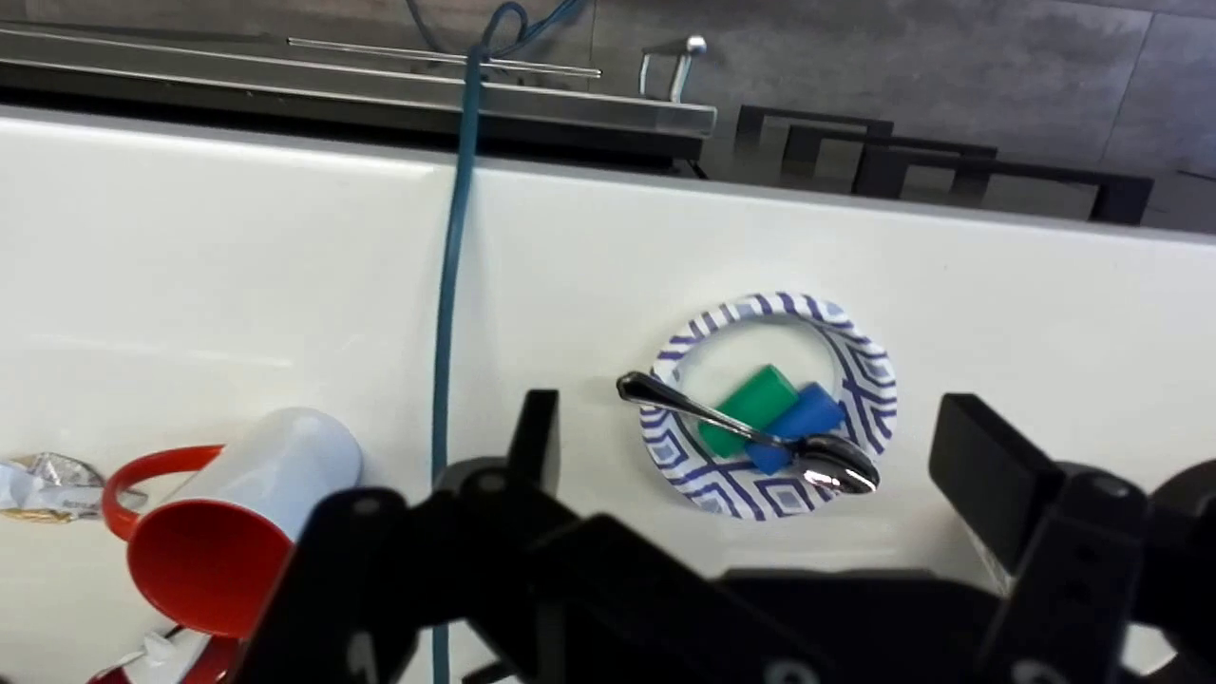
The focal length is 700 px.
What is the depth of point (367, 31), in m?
1.140
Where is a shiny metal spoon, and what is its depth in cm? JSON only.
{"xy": [833, 464], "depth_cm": 41.3}
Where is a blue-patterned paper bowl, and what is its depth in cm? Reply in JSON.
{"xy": [724, 485], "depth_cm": 44.3}
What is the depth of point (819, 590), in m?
0.093
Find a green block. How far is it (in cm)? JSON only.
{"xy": [762, 400], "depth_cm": 41.9}
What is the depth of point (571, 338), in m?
0.429
